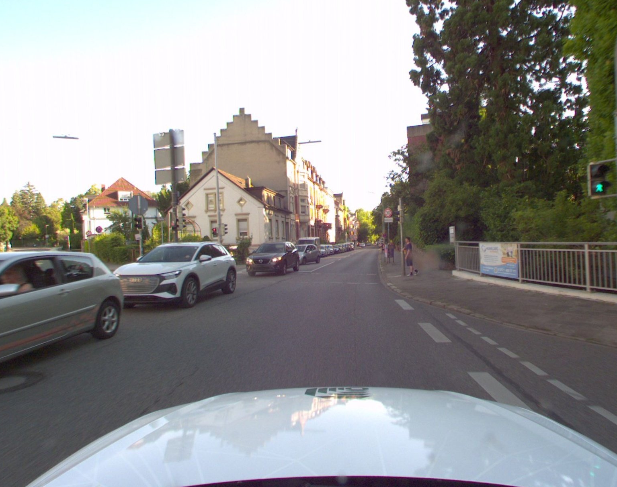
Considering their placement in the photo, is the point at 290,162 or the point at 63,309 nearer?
the point at 63,309

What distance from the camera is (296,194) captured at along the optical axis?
190 ft

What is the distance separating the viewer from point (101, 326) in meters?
6.36

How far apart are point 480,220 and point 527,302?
43.8ft

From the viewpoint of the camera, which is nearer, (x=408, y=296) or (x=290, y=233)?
(x=408, y=296)

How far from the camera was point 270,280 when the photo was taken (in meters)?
16.6

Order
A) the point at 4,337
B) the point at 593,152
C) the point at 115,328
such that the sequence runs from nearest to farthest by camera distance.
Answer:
the point at 4,337
the point at 115,328
the point at 593,152

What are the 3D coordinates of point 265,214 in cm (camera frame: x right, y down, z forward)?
(-460, -315, 4257)

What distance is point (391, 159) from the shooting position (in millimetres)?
34144

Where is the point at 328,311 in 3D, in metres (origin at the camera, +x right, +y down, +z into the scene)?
(0.46, 1.50, 8.75)

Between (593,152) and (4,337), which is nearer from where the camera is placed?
(4,337)

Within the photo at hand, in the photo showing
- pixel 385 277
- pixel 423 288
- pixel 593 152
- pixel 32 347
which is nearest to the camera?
pixel 32 347

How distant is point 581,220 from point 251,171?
46.4 metres

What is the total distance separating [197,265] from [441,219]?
15744 millimetres

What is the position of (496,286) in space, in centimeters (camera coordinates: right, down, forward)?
(555, 125, 1119)

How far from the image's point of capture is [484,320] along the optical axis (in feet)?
24.6

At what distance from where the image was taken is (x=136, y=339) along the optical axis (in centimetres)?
636

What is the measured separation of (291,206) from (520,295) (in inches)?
1866

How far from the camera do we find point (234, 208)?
42704 mm

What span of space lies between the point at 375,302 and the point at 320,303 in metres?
1.41

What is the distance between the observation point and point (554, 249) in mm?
11213

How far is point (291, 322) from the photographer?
7.63m

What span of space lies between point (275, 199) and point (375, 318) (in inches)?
1631
